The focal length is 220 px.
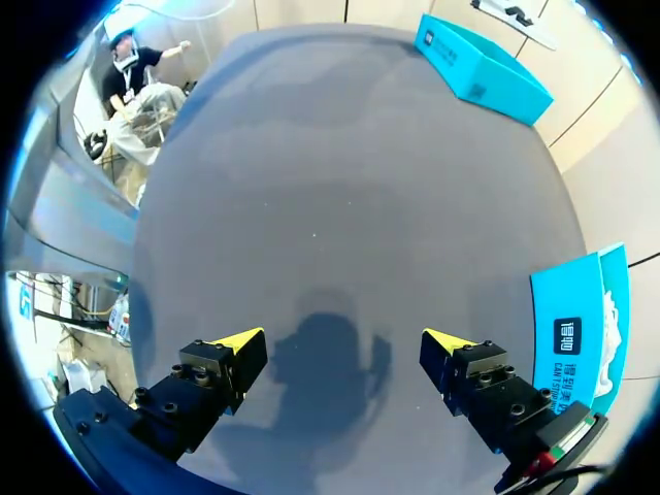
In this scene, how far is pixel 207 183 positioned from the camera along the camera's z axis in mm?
260

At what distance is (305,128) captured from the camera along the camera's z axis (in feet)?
0.960

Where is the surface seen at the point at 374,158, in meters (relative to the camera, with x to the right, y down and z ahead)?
(0.043, -0.135, 0.284)

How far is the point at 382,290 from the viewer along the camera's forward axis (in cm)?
23.9

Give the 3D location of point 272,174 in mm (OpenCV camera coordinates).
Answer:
(-96, -106, 268)

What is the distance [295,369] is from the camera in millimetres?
210

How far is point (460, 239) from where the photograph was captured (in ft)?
0.859

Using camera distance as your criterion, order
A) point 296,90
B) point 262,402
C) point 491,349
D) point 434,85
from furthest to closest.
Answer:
point 434,85 → point 296,90 → point 262,402 → point 491,349

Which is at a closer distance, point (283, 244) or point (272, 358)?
point (272, 358)

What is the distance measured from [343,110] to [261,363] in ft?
1.204

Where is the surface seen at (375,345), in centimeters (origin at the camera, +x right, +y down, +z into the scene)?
(3.5, 10.2, 22.3)

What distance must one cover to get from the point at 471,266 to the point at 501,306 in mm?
80

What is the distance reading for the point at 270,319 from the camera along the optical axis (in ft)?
0.730

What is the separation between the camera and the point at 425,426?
0.646ft

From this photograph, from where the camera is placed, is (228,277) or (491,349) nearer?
(491,349)

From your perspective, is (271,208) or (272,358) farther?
(271,208)

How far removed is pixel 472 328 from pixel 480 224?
148mm

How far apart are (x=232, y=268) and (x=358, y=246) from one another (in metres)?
0.152

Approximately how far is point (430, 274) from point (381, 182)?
0.444ft

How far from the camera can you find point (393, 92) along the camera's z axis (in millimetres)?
335

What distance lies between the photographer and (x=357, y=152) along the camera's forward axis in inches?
11.23

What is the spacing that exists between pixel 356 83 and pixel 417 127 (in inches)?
6.44

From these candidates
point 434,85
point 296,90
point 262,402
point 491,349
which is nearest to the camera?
point 491,349
